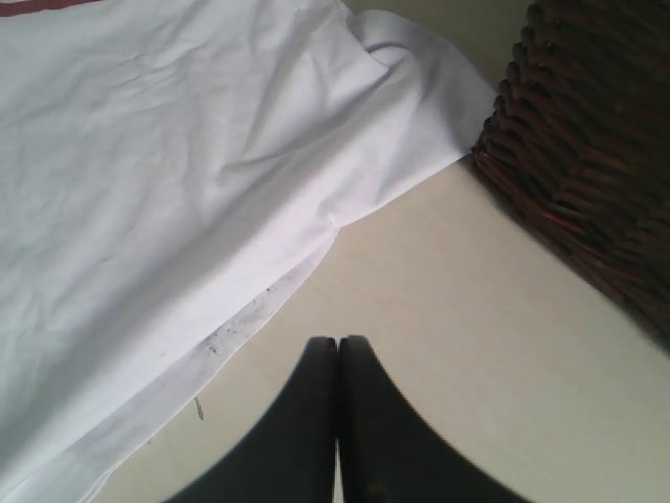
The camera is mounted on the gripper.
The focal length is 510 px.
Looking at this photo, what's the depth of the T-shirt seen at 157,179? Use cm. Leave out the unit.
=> 36.4
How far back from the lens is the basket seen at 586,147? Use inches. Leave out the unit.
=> 9.8
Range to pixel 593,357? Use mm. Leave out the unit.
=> 317
